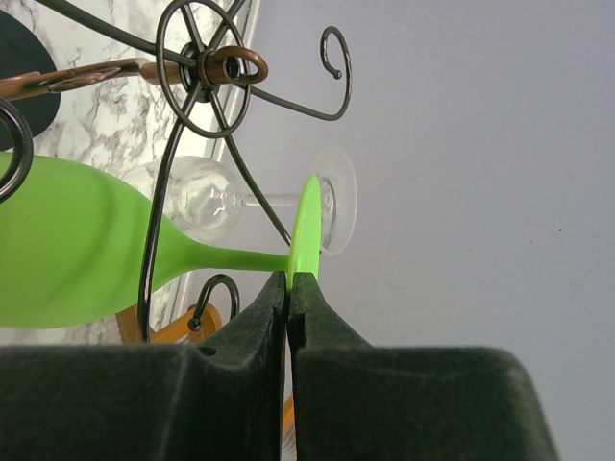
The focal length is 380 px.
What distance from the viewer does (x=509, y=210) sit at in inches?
17.22

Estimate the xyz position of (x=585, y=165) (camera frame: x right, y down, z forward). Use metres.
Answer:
(0.305, -0.074, 0.413)

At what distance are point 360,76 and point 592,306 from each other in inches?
16.41

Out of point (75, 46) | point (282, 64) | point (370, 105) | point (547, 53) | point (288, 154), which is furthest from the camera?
point (282, 64)

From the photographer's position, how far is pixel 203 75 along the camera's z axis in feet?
0.507

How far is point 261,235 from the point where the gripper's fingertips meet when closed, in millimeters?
431

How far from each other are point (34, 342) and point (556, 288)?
0.567 meters

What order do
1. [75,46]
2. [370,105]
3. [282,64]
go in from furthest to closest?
[282,64], [370,105], [75,46]

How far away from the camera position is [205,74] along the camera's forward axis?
15.5 centimetres

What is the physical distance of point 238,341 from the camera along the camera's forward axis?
82mm

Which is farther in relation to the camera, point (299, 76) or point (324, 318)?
point (299, 76)

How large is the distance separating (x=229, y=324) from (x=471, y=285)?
405 millimetres

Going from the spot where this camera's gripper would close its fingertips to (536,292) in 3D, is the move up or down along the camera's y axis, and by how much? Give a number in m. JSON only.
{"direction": "down", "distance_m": 0.047}

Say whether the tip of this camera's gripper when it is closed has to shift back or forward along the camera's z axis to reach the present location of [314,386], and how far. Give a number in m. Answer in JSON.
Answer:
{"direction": "back", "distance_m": 0.116}

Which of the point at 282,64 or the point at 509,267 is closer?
the point at 509,267

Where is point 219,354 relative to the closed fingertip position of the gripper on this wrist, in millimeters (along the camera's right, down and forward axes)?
(-10, 5, -77)

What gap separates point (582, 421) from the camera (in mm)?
369

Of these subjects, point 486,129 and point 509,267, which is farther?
point 486,129

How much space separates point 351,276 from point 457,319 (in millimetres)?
141

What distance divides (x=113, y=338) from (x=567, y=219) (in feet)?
1.856

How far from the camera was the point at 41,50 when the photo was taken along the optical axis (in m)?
0.365

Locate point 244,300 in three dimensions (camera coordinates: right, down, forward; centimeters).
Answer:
(-9.6, 10.1, 56.2)

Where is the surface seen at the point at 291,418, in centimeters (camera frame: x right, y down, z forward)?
(-0.3, 2.8, 5.7)

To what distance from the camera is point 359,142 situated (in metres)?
0.540

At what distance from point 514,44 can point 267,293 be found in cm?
51.7

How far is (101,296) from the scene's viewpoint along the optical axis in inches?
5.90

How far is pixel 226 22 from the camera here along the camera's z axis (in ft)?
0.549
